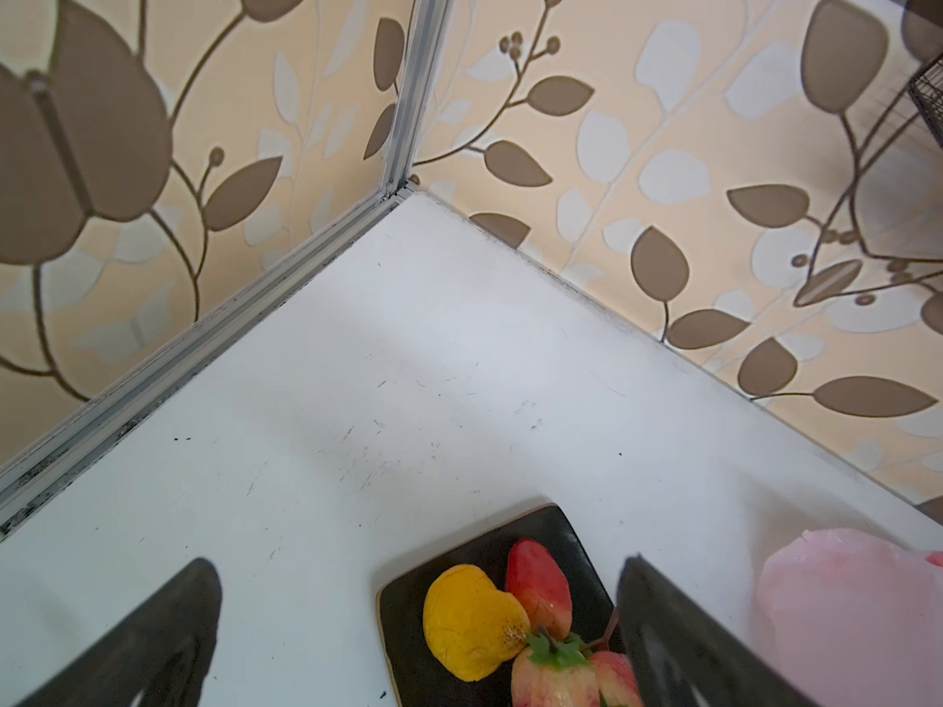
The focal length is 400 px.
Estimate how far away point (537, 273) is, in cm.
62.9
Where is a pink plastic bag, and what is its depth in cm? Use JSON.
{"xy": [879, 614], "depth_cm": 35.1}
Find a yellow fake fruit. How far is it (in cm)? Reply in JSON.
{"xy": [475, 621], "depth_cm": 26.9}
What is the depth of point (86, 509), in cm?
30.1
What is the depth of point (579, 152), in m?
0.554
